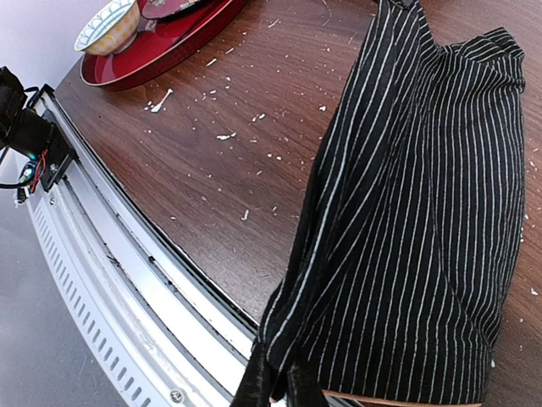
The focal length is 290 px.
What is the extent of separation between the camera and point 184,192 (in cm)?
23.0

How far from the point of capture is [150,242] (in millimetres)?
226

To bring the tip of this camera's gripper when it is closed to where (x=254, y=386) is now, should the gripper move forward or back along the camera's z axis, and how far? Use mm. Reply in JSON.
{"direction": "back", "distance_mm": 27}

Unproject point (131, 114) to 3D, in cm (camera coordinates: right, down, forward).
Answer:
(-16.4, -10.0, 29.3)

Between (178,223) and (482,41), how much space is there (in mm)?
294

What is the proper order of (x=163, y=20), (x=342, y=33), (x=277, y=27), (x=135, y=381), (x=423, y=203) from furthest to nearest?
(x=163, y=20), (x=277, y=27), (x=342, y=33), (x=135, y=381), (x=423, y=203)

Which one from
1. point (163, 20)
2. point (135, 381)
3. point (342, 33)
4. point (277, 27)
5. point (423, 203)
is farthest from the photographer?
point (163, 20)

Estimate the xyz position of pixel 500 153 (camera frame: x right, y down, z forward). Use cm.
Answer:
(14.4, -3.0, 14.3)

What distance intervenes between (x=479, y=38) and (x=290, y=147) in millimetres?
198

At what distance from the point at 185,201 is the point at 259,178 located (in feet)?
0.21

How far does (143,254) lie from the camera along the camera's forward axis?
22.4 cm

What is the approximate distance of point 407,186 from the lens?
5.90 inches

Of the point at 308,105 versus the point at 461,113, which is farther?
the point at 308,105

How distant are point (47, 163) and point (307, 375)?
41.6cm

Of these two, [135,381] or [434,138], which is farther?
[135,381]

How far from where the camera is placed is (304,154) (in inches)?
8.20

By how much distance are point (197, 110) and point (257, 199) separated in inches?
4.56

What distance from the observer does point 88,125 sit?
0.32 metres

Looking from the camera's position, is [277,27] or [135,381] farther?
[277,27]

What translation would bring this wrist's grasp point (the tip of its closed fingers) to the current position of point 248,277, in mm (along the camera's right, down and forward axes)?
(-19, -3, 98)

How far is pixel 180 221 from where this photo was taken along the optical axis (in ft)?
0.73

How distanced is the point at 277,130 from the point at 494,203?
0.17 m

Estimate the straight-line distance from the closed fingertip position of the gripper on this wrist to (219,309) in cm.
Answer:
10.7

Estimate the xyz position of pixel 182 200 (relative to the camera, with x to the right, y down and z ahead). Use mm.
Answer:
(-76, -1, 228)

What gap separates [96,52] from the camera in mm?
323

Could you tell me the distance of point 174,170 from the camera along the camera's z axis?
0.24 m

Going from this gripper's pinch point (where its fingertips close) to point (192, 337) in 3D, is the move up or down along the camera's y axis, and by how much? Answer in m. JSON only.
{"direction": "down", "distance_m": 0.044}
